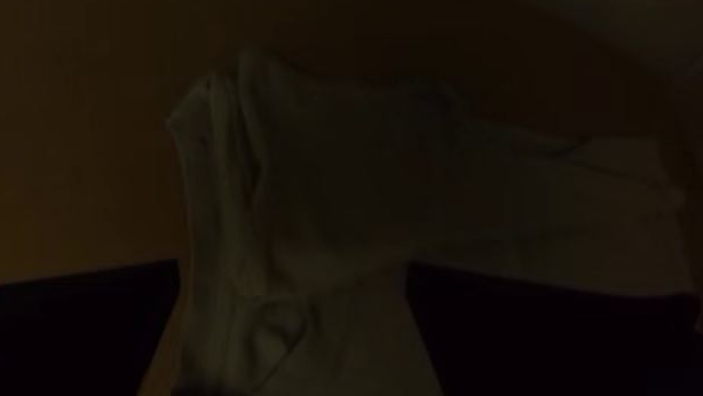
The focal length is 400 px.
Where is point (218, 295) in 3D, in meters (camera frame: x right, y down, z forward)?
(-0.073, 0.056, 0.208)

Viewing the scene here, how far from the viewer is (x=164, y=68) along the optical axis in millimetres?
257

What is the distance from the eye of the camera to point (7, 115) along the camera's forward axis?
19.5 centimetres

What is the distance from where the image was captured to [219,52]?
280 mm

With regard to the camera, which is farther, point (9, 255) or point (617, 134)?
point (617, 134)

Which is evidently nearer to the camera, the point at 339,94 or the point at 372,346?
the point at 372,346

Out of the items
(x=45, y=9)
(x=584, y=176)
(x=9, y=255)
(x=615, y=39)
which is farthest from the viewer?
(x=615, y=39)

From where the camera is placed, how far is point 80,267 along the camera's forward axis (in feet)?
0.60

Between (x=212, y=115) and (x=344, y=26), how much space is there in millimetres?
165

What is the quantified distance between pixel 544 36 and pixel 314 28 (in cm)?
38.8

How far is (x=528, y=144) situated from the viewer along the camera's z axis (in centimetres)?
35.1

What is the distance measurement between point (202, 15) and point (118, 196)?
177 millimetres

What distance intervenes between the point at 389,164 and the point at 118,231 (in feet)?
0.60

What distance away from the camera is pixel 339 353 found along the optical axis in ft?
0.70

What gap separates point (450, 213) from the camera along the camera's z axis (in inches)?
11.08

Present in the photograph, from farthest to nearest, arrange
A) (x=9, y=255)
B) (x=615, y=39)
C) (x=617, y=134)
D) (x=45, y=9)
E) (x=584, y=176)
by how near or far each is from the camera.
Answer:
(x=615, y=39) > (x=617, y=134) > (x=584, y=176) > (x=45, y=9) > (x=9, y=255)

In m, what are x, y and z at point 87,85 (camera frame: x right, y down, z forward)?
(-0.186, -0.079, 0.229)

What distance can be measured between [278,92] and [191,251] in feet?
0.41

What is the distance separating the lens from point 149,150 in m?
0.23

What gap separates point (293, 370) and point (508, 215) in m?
0.20

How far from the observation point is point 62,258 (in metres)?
0.18

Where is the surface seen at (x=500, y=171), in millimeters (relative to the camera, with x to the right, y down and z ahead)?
(126, -21, 315)

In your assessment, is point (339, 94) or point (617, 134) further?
point (617, 134)
